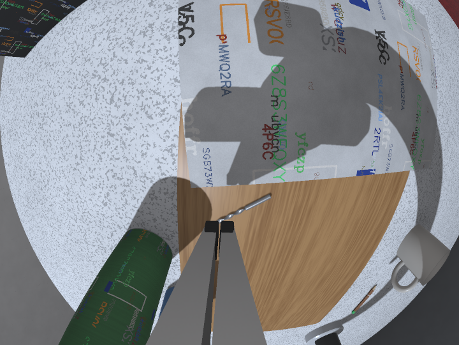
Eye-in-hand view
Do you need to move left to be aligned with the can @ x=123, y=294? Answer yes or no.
yes

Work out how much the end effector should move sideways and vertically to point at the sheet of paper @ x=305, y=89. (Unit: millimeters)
59 to the right / 82 up

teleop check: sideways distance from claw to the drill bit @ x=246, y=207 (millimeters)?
19 to the right

